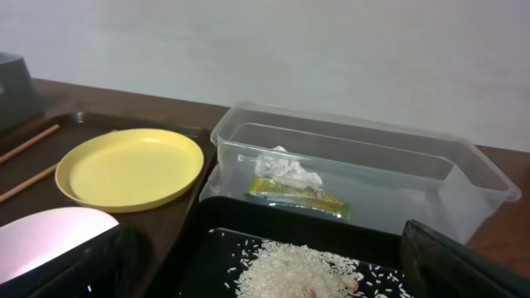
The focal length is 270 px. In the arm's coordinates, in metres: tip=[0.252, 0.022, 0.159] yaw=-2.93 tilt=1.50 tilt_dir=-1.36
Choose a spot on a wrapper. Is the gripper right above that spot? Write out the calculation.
Wrapper: at (297, 197)
Spot straight below the gripper: below the picture
Error right in the picture ~ 0.054 m
Error up in the picture ~ 0.204 m
Picture right, in the arm's axes = (cos(yaw), sin(yaw)) = (cos(-2.93), sin(-2.93)) = (-0.978, -0.210)
Picture up, in the arm's axes = (-sin(yaw), cos(yaw)) = (0.210, -0.978)
Move = error right * picture right + error up * picture up = 0.054 * (-0.978, -0.210) + 0.204 * (0.210, -0.978) = (-0.010, -0.211) m
Target = tip + move = (0.252, 0.022) + (-0.010, -0.211) = (0.242, -0.189) m
Distance to move = sqrt((-0.010)**2 + (-0.211)**2) = 0.211 m
Lined up (within 0.02 m)? 0.211 >= 0.02, so no
